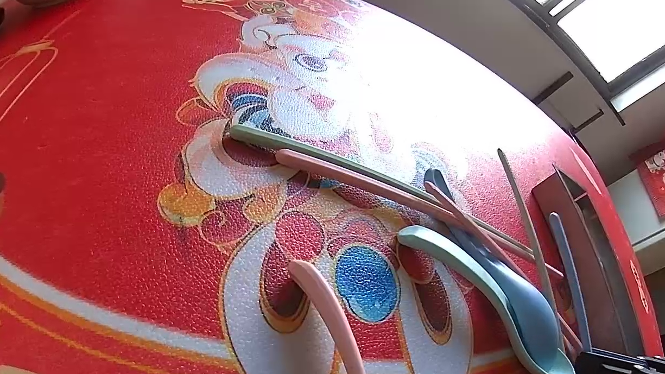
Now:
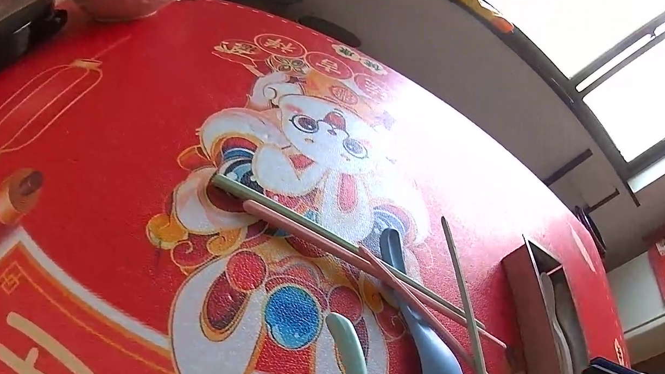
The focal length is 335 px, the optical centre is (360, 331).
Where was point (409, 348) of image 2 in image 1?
[483, 297]
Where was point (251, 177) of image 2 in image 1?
[271, 124]
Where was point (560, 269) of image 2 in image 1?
[585, 196]
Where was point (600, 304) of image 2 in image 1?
[612, 226]
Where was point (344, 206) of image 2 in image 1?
[382, 146]
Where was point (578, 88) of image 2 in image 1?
[551, 13]
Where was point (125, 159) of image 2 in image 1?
[108, 129]
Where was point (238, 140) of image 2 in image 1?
[243, 85]
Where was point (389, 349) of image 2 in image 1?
[467, 302]
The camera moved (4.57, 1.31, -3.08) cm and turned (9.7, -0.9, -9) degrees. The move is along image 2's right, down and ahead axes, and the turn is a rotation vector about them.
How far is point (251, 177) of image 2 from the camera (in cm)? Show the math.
Same point in image 1: (271, 124)
Lens distortion: too large to triangulate
Estimated depth ≈ 20.8 cm
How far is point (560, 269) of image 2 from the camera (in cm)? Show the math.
Same point in image 1: (585, 196)
Lens distortion: too large to triangulate
Estimated depth ≈ 35.7 cm
